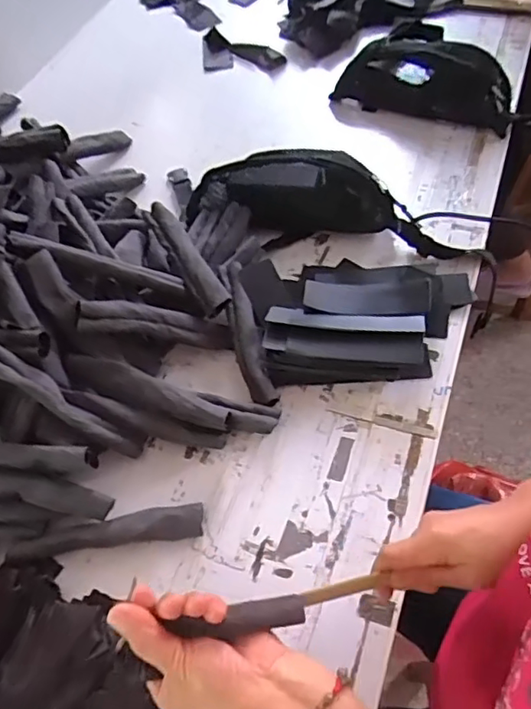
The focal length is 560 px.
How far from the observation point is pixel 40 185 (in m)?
0.701

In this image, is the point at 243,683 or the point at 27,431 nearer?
the point at 243,683

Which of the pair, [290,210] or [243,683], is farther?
[290,210]

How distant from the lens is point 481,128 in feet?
2.873

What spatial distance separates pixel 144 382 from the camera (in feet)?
2.006

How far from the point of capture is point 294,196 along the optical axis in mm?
760

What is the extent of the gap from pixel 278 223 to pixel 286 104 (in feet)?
1.356

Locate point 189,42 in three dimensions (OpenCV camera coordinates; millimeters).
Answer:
(-148, -615, 1138)

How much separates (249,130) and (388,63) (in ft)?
1.106

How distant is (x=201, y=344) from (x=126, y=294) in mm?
107

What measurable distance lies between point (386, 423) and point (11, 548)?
1.310ft

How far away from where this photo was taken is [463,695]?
419 millimetres

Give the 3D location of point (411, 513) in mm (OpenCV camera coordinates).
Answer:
(148, 161, 554)

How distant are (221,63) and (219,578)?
0.926 metres

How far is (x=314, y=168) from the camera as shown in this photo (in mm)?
736

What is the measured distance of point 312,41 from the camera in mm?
1016

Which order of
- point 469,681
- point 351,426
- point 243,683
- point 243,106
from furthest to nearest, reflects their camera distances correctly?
point 243,106, point 351,426, point 469,681, point 243,683

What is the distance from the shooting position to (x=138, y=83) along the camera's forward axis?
4.102ft

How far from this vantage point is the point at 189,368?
681mm

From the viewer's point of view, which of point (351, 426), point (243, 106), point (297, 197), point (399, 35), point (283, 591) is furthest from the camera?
point (243, 106)

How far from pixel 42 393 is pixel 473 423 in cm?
116.9

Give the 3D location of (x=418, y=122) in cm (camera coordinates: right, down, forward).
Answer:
(25.0, -37.6, 90.1)

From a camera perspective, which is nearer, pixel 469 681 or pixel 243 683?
pixel 243 683
